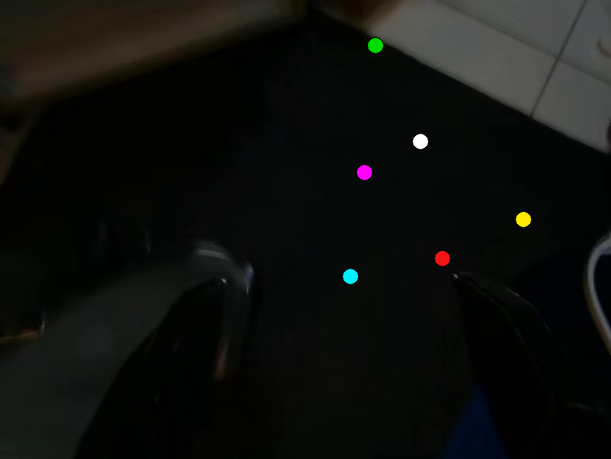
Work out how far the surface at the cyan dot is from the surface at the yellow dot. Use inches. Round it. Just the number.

10

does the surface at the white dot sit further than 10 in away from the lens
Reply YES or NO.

YES

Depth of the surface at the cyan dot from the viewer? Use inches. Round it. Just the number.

21

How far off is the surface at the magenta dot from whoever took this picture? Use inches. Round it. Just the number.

21

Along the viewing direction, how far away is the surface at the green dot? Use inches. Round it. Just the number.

22

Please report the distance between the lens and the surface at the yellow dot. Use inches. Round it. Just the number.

21

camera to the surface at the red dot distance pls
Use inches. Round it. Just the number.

21

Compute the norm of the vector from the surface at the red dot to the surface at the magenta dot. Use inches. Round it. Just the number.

6

